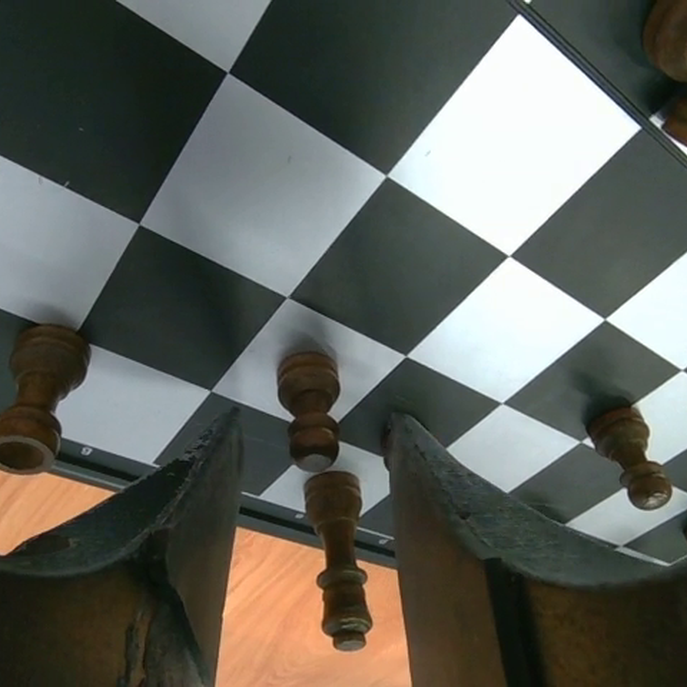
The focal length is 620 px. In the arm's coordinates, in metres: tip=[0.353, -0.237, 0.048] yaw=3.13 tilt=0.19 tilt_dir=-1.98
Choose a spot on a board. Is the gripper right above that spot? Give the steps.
Board: pixel (232, 182)
Going straight down, the gripper lands at: (315, 421)
Gap right in the image ≈ -0.016 m
Gap up in the image ≈ 0.057 m
Image right, in the arm's axes = (cos(yaw), sin(yaw)) = (cos(3.13), sin(3.13)) = (-1.000, 0.012)
Image up, in the arm's axes = (-sin(yaw), cos(yaw)) = (-0.012, -1.000)
Move = gap right × image right + gap up × image up = -0.016 × (-1.000, 0.012) + 0.057 × (-0.012, -1.000) = (0.015, -0.057) m
Target = tip + move = (0.353, -0.237) + (0.015, -0.057) = (0.368, -0.294) m
Distance to move = √(0.015² + (-0.057)²) = 0.059 m
Lined up (within 0.02 m)? 0.059 ≥ 0.02, so no
